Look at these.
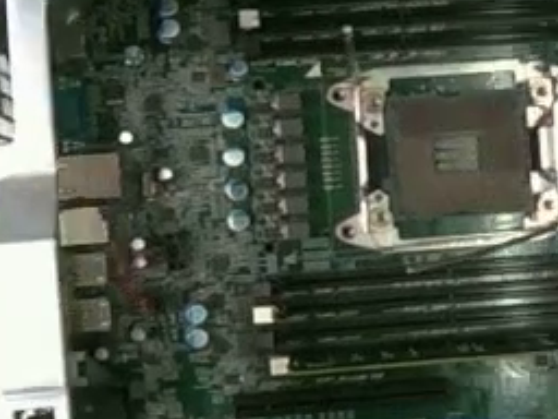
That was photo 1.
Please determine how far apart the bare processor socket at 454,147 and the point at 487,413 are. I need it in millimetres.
111 millimeters.

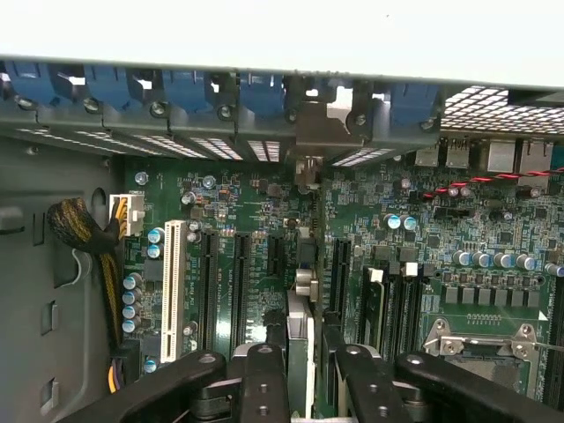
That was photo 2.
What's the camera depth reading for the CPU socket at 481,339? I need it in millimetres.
216 millimeters.

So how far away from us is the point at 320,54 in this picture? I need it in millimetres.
64 millimeters.

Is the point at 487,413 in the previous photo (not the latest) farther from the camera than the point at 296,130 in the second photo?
Yes.

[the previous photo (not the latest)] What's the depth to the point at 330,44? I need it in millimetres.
355 millimeters.

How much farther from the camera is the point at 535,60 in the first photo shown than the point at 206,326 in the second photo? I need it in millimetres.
149 millimeters.

